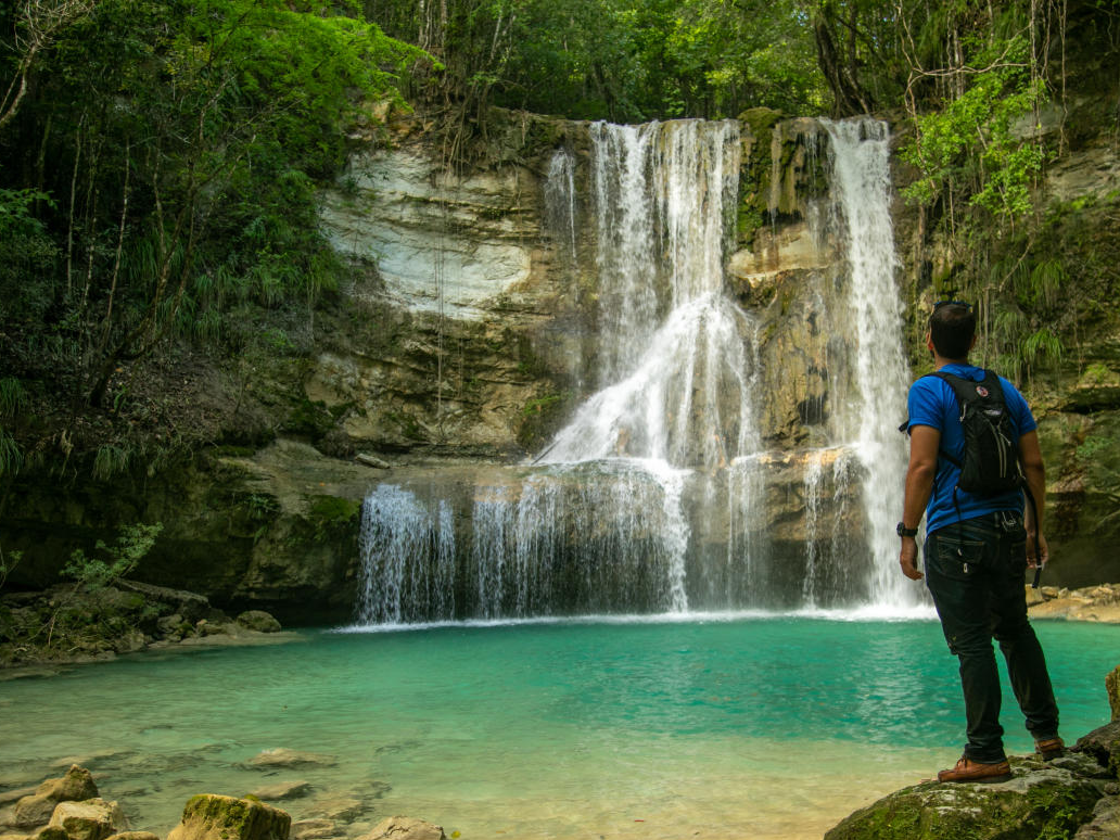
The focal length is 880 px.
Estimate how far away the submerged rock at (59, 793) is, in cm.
363.7
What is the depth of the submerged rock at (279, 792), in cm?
410.5
